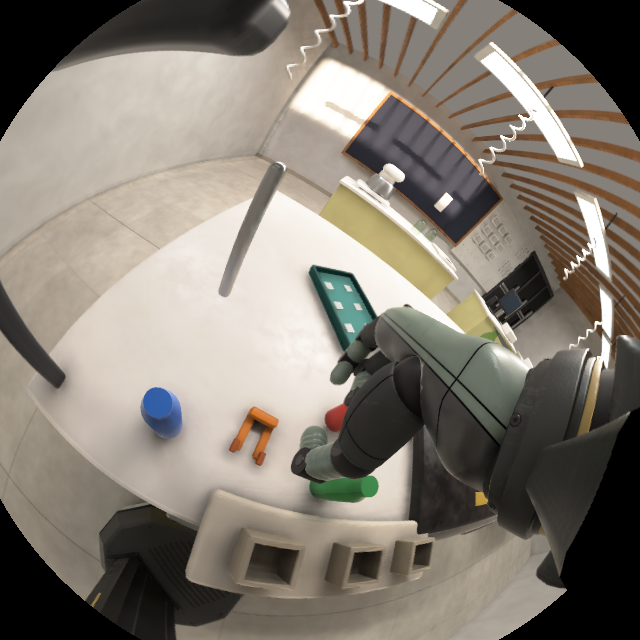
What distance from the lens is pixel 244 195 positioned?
2397mm

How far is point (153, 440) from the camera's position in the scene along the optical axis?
175 millimetres

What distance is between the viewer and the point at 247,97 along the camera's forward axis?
2.015 m

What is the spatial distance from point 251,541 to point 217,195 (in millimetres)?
2797

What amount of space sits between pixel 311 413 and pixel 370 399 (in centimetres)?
25.2

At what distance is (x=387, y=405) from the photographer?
0.084 metres

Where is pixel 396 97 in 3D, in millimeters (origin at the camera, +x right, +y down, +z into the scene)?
(1423, -4138, 2424)

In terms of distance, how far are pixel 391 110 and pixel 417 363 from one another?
490.0 cm

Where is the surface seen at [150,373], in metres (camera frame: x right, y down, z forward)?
(-0.215, 0.068, 0.217)

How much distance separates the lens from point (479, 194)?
327.0cm

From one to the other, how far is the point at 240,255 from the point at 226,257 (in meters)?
0.293

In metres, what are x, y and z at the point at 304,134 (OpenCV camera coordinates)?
(-0.320, -3.835, 3.432)

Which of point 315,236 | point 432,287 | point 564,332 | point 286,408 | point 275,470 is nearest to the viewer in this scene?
point 275,470

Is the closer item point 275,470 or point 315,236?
point 275,470

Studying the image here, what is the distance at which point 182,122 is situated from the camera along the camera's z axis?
1.486m

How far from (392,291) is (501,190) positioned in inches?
206.89

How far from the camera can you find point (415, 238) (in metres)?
1.967

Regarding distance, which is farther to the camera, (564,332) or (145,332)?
(564,332)

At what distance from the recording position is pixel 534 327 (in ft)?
14.611

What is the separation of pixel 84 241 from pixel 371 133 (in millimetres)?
4608

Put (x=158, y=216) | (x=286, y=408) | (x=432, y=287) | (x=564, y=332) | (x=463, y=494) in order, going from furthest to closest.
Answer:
(x=564, y=332) > (x=432, y=287) > (x=158, y=216) > (x=463, y=494) > (x=286, y=408)

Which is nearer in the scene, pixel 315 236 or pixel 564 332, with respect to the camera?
pixel 315 236

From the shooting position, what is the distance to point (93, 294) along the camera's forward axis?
2.671 ft
